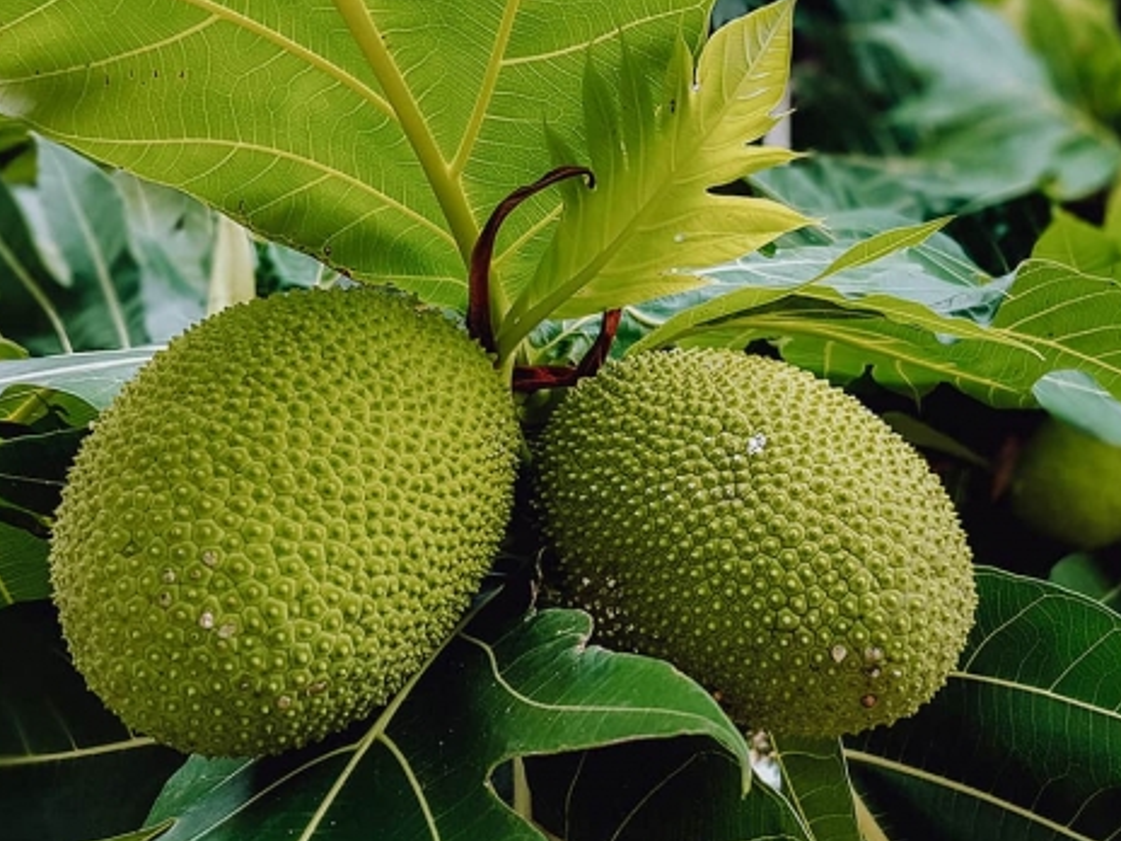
i need the depth for the small green fruit at <283, 518>
Answer: Around 63.0 cm.
Tell me how far into the scene the surface at <358, 6> sits, measured from the camera.
Answer: Around 67.9 cm.
Which lies at a shorter distance from the camera: the surface at <300, 380> or the green leaf at <986, 354>?
Answer: The surface at <300, 380>.
Find the distance between the surface at <448, 3> and the camera.
Answer: Around 68.8 cm.
How far does the small green fruit at <283, 518> sit from the green leaf at <986, 354>?
Answer: Around 25.9 cm.
Please estimate how far the surface at <300, 380> lies from the surface at <887, 685>.
Answer: Around 20.3 cm.
Depth reading at the surface at <887, 685>?
Answer: Around 67.3 cm.
